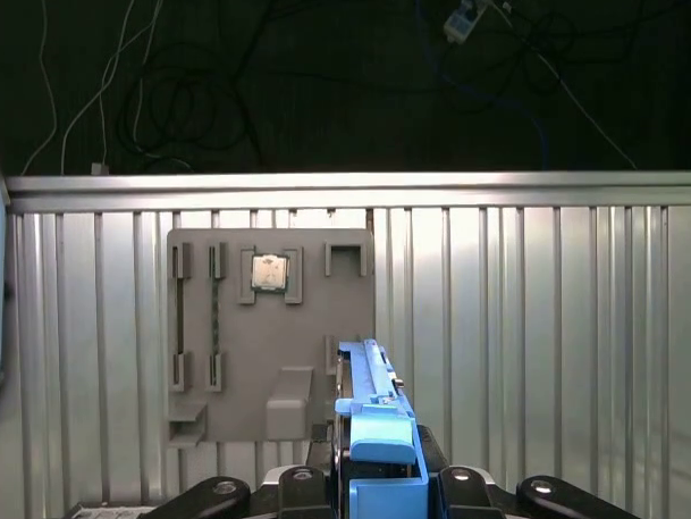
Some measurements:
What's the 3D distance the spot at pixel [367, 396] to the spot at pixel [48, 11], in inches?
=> The distance of the spot at pixel [367, 396] from the spot at pixel [48, 11] is about 61.6 in.
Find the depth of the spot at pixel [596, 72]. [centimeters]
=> From where the picture was taken, the spot at pixel [596, 72] is about 129.4 cm away.
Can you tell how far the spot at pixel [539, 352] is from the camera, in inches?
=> From the lens, the spot at pixel [539, 352] is about 18.4 in away.
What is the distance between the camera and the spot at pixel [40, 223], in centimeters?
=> Along the camera's viewing axis, the spot at pixel [40, 223] is 45.4 cm out.
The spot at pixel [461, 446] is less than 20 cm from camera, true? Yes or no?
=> No.
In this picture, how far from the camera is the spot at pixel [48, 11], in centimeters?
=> The spot at pixel [48, 11] has a depth from the camera of 125.8 cm.
